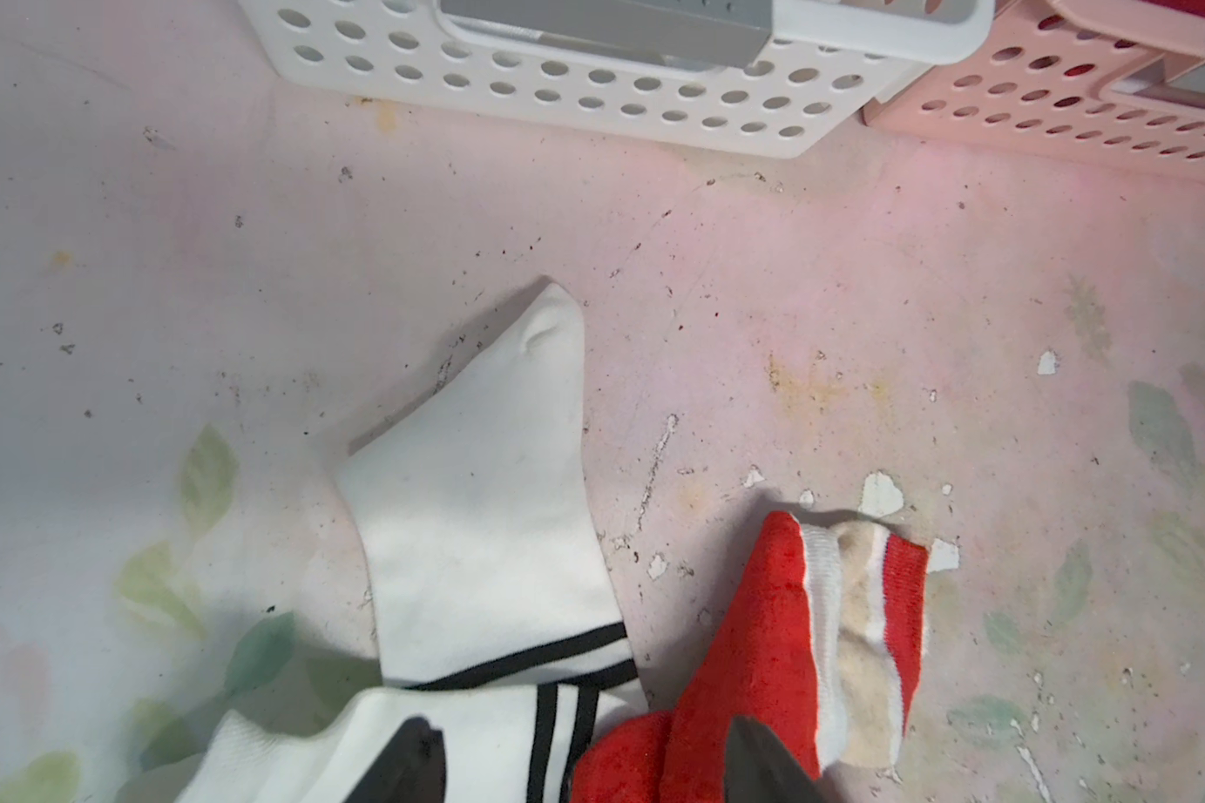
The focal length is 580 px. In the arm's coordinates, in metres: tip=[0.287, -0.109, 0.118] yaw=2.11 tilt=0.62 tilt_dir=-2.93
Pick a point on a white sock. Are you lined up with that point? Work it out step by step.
White sock: pixel (476, 539)
Where the gripper would land if lowered straight down: (516, 589)
Gap right in the picture ≈ -0.014 m
Gap up in the picture ≈ 0.016 m
Picture right, in the arm's axes = (cos(yaw), sin(yaw)) = (cos(2.11), sin(2.11)) = (-0.513, 0.858)
Picture up, in the arm's axes = (-sin(yaw), cos(yaw)) = (-0.858, -0.513)
Move = gap right × picture right + gap up × picture up = -0.014 × (-0.513, 0.858) + 0.016 × (-0.858, -0.513) = (-0.007, -0.020) m
New position = tip + move = (0.287, -0.109) + (-0.007, -0.020) = (0.280, -0.129) m
Length of the move = √((-0.007)² + (-0.020)²) = 0.021 m
Lined up (within 0.02 m)? 0.021 ≥ 0.02, so no
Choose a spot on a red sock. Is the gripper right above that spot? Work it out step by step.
Red sock: pixel (737, 629)
Where the gripper would land if lowered straight down: (516, 589)
Gap right in the picture ≈ 0.070 m
Gap up in the picture ≈ -0.011 m
Picture right, in the arm's axes = (cos(yaw), sin(yaw)) = (cos(2.11), sin(2.11)) = (-0.513, 0.858)
Picture up, in the arm's axes = (-sin(yaw), cos(yaw)) = (-0.858, -0.513)
Move = gap right × picture right + gap up × picture up = 0.070 × (-0.513, 0.858) + (-0.011) × (-0.858, -0.513) = (-0.026, 0.066) m
New position = tip + move = (0.287, -0.109) + (-0.026, 0.066) = (0.261, -0.043) m
Length of the move = √((-0.026)² + 0.066²) = 0.071 m
Lined up (within 0.02 m)? 0.071 ≥ 0.02, so no
